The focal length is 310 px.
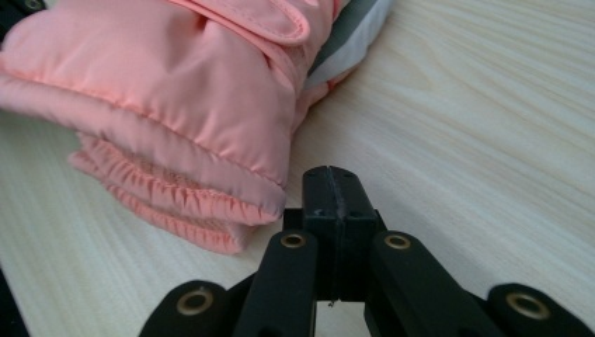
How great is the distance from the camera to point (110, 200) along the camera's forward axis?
0.184m

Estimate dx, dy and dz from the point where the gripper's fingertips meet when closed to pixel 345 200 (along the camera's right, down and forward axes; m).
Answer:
(0.005, 0.000, -0.027)

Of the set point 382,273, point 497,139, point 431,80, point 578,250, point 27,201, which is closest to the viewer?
point 382,273

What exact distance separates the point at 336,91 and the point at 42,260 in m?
0.199

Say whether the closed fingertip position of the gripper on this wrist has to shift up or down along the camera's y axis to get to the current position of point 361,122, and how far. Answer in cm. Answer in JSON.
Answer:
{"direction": "up", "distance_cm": 3.4}

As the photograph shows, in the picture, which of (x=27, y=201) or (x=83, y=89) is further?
(x=27, y=201)

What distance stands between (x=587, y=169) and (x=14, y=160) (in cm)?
34.0

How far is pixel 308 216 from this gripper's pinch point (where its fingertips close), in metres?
0.035

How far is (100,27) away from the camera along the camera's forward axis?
0.109 meters

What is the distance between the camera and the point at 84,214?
184 millimetres

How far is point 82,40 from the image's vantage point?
10.8 centimetres

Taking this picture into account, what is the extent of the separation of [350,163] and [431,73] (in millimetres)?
71

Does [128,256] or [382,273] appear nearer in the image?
[382,273]

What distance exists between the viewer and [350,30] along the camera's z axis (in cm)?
17.3

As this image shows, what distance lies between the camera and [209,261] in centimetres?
15.6

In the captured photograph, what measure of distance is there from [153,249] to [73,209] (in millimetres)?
66

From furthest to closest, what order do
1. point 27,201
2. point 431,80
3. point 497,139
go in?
point 27,201 → point 431,80 → point 497,139

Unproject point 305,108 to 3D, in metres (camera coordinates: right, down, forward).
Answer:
(0.005, -0.033, 0.167)

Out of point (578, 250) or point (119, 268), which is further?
point (119, 268)

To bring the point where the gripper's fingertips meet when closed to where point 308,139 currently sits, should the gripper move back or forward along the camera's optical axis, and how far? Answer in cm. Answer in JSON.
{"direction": "forward", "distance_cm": 6.0}

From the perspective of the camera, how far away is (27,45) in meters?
0.112

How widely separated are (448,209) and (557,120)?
71 millimetres

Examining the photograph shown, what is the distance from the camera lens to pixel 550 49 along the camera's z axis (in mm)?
163

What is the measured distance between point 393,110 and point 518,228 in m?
0.081

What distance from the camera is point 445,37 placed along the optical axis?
0.589 ft

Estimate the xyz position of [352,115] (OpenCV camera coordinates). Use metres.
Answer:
(0.032, -0.030, 0.172)

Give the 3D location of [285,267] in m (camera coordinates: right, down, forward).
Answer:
(-0.002, 0.020, 0.062)
